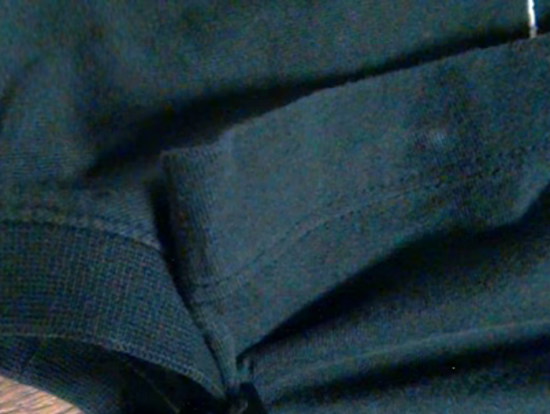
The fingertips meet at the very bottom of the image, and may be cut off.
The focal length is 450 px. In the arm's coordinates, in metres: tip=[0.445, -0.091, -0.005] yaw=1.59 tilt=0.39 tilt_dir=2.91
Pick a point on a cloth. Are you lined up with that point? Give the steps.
Cloth: at (312, 199)
Spot straight below the gripper: (220, 392)
Gap right in the image ~ 0.021 m
Gap up in the image ~ 0.045 m
Image right, in the arm's axes = (cos(yaw), sin(yaw)) = (cos(1.59), sin(1.59)) = (-0.019, 1.000)
Image up, in the arm's axes = (-sin(yaw), cos(yaw)) = (-1.000, -0.019)
Move = gap right * image right + gap up * image up = 0.021 * (-0.019, 1.000) + 0.045 * (-1.000, -0.019) = (-0.045, 0.020) m
Target = tip + move = (0.445, -0.091) + (-0.045, 0.020) = (0.400, -0.071) m
Length of the move = sqrt((-0.045)**2 + 0.020**2) = 0.049 m
Lined up (within 0.02 m)? 0.049 >= 0.02, so no
